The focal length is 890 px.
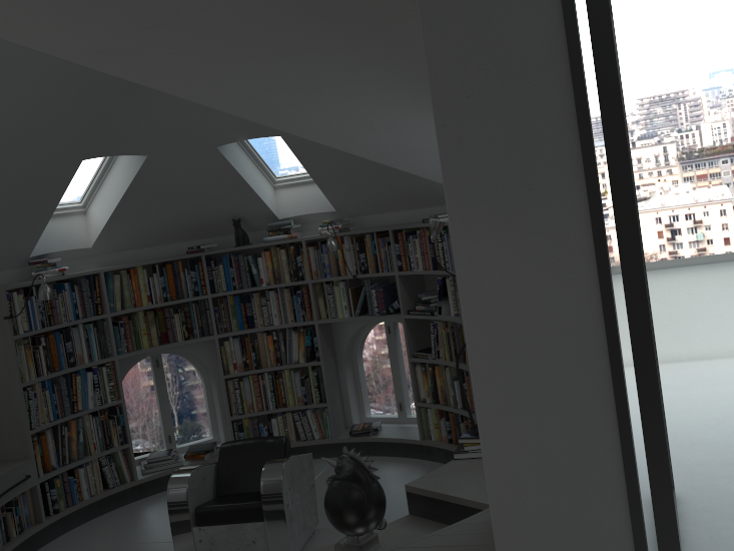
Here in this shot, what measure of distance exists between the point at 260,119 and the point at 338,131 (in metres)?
0.41

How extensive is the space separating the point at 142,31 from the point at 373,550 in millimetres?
2773

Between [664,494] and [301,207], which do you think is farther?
[301,207]

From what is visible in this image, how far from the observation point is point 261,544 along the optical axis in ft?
19.6

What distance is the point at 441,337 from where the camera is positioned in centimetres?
736

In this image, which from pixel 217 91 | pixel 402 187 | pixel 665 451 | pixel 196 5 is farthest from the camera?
pixel 402 187

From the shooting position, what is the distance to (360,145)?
4.68 metres

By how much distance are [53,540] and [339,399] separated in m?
2.73

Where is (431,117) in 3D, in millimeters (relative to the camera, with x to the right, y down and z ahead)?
(319, -786, 4388)

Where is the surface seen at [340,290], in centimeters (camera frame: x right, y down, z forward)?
(-23, 13, 809)

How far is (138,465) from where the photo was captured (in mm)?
8442

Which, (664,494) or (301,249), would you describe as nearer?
(664,494)

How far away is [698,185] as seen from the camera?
61.5 ft

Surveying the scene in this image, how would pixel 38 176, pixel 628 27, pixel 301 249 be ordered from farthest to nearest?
pixel 628 27 → pixel 301 249 → pixel 38 176

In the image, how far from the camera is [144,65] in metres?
3.89

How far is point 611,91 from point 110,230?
5.68 meters

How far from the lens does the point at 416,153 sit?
4787mm

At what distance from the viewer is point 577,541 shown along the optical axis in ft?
11.0

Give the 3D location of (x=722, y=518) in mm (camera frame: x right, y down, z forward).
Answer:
(1581, 1080, 3925)

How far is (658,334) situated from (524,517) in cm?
397

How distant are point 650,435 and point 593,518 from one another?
0.38 metres

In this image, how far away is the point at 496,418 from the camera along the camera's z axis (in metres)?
3.38

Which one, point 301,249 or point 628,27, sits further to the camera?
point 628,27
